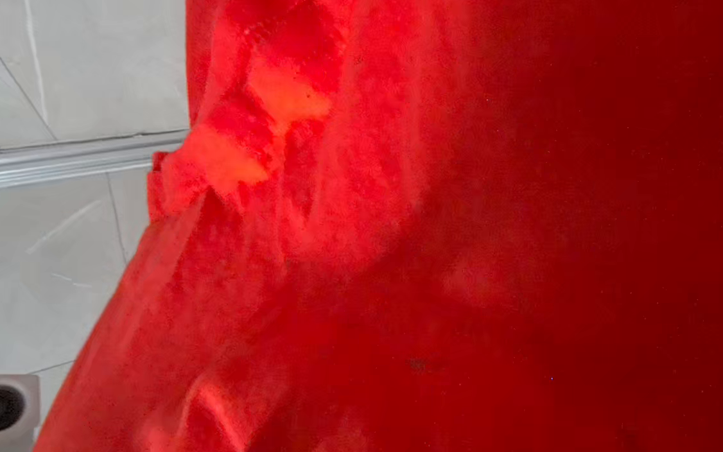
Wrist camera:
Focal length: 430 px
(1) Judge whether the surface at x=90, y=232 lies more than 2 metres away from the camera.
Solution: No
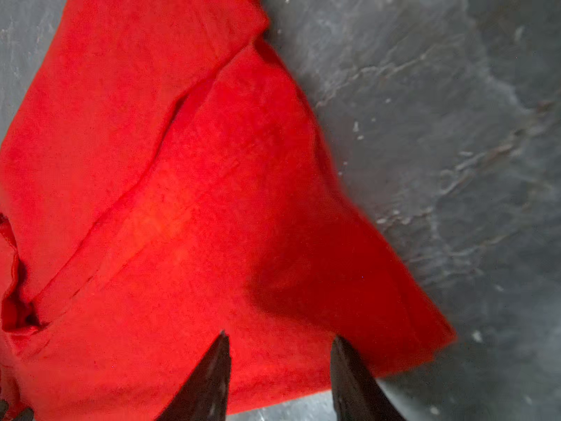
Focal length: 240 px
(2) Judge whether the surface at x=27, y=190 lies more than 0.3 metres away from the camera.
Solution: No
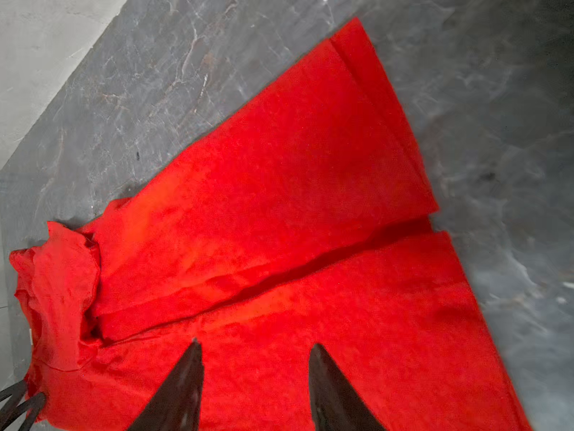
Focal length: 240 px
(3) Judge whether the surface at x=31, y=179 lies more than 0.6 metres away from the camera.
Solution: No
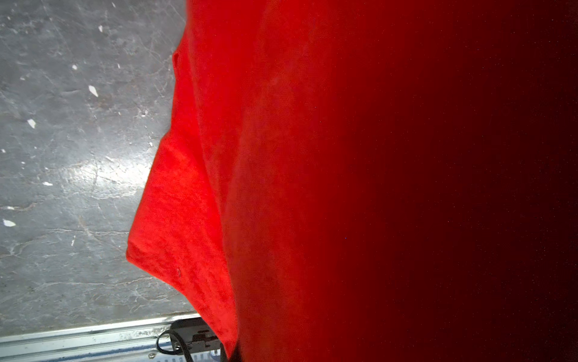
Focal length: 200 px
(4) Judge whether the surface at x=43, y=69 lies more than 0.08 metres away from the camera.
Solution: Yes
